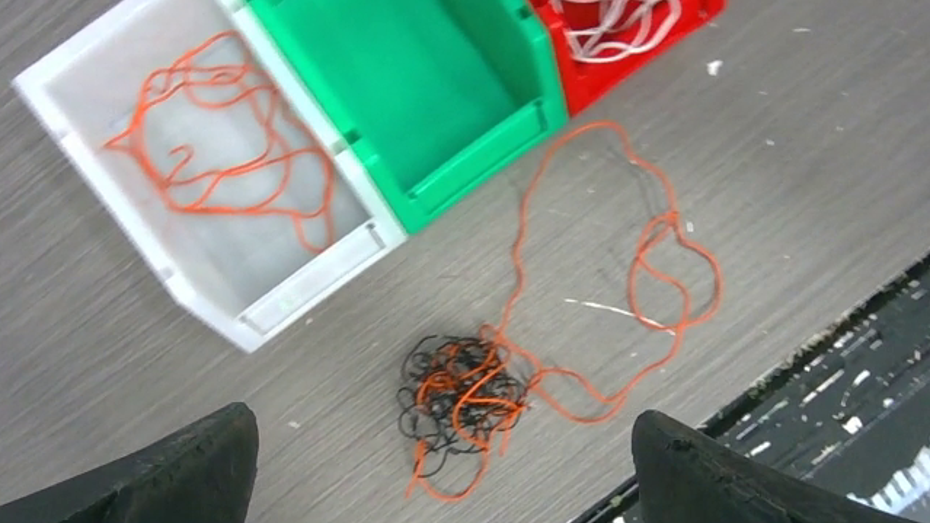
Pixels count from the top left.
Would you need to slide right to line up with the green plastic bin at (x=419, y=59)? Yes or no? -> no
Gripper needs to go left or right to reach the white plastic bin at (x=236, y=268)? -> From what I can see, left.
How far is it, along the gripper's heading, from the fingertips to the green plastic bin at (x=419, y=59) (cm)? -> It's 31.4 centimetres.
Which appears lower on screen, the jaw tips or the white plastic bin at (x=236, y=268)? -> The jaw tips are lower in the picture.
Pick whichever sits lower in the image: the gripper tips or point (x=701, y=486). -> In the image, point (x=701, y=486) appears lower than the gripper tips.
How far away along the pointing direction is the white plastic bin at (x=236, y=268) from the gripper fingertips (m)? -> The white plastic bin at (x=236, y=268): 0.212 metres.
